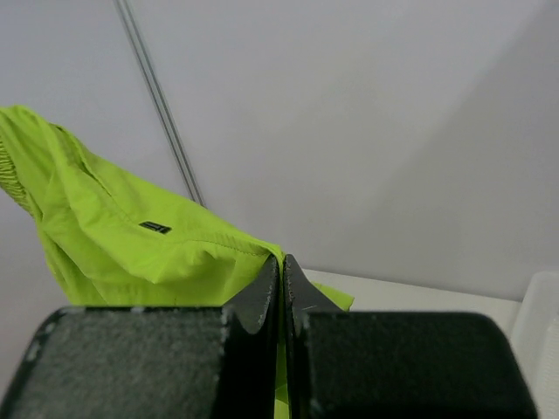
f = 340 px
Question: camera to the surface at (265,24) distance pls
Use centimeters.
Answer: About 74.3 cm.

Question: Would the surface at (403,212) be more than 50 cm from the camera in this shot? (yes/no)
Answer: Yes

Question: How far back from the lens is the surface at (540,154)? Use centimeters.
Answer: 62.5 cm or so.

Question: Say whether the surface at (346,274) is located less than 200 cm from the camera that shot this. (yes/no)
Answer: Yes

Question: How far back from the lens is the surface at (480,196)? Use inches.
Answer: About 28.3 in.

